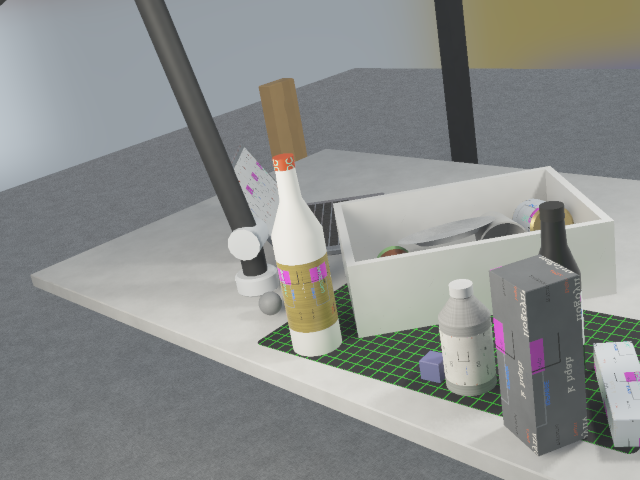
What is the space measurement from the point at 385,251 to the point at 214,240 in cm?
51.1

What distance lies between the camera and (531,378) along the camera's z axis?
2.939ft

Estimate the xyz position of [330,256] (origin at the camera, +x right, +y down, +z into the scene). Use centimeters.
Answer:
(2.0, 3.2, 158.5)

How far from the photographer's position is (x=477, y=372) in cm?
105.4

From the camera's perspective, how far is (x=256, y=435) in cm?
226.4

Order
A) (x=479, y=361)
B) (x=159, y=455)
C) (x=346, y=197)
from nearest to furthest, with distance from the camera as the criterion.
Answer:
(x=479, y=361)
(x=346, y=197)
(x=159, y=455)

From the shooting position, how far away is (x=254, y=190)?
1.69 m

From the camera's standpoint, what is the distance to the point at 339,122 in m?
5.54

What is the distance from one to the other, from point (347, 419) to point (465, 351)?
50.21 inches

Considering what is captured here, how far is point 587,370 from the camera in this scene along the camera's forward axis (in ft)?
3.53

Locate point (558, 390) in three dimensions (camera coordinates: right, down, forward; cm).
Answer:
(26.4, 16.7, 91.2)

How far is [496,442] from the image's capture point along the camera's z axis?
969mm

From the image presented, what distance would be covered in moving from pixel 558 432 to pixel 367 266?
394 mm

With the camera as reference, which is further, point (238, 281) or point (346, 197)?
point (346, 197)

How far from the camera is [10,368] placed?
2897 mm

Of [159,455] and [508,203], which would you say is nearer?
[508,203]

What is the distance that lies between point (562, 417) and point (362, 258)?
65.2 centimetres
